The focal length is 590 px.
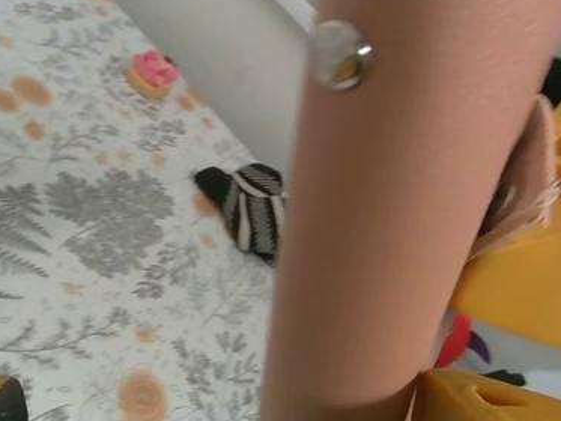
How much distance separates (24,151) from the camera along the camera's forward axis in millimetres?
474

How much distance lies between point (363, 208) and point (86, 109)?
55.3 centimetres

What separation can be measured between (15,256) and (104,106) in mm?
240

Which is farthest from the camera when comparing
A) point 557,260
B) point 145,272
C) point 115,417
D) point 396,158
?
point 145,272

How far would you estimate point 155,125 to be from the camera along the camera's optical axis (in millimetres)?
641

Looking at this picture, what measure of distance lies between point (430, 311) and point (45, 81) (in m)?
0.553

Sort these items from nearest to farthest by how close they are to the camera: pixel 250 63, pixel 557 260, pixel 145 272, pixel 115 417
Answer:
pixel 557 260, pixel 115 417, pixel 145 272, pixel 250 63

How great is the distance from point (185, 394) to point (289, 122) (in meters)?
0.475

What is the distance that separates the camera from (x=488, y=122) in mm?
64

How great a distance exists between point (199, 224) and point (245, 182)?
4.15 inches

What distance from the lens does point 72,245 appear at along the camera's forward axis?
44.7 cm

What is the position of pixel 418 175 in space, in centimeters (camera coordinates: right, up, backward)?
(1.4, 0.4, -6.4)

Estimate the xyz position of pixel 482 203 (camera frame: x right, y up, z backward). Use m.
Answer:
(0.023, 0.001, -0.073)

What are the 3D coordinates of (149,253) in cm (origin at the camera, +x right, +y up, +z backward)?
(-11.3, -3.7, -50.5)

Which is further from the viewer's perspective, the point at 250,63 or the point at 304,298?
the point at 250,63

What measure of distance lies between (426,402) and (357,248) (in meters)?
0.034

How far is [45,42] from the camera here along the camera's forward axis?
0.593 meters

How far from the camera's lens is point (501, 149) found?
0.069 meters

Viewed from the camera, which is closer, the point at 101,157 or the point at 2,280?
the point at 2,280

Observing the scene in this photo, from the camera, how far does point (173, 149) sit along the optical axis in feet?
2.082

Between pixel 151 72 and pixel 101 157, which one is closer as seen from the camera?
pixel 101 157

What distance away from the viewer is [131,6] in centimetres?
86.3

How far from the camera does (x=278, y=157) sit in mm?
843
